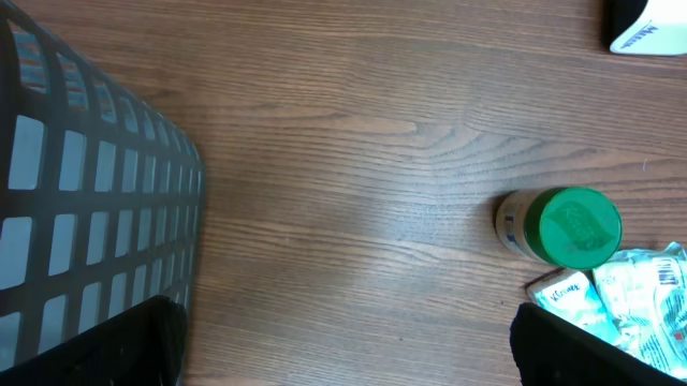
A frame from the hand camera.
TCP approach distance the grey plastic basket at 103,167:
0.09 metres
the bottle at 559,223 distance from fingertips:
0.24 metres
TCP lateral offset to the grey plastic basket at 103,167:
Left 0.12 metres
